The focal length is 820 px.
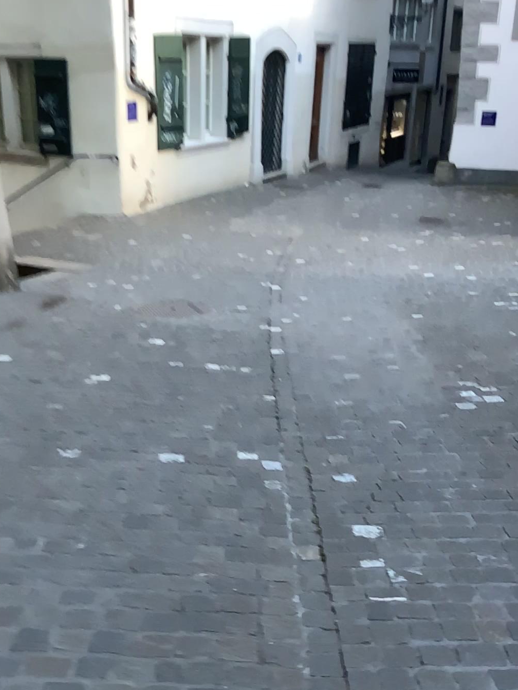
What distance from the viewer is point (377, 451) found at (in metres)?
3.66

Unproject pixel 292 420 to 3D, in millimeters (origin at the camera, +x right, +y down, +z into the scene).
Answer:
(167, 377, 4088)

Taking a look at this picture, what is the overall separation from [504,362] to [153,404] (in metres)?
2.22

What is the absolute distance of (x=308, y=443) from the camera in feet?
12.4

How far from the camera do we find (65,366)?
189 inches

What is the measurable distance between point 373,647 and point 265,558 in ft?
1.89

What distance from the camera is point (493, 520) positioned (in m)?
2.98

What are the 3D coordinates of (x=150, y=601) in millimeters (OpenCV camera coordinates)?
(-317, 747, 2348)

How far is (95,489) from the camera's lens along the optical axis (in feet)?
10.2

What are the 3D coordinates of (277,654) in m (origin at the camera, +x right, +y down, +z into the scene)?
(0.05, 0.81, 2.12)

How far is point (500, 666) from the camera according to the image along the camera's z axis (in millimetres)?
2097

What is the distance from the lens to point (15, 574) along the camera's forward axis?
2425 millimetres

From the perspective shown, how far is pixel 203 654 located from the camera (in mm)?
2102

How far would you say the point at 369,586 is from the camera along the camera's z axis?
2.50 metres
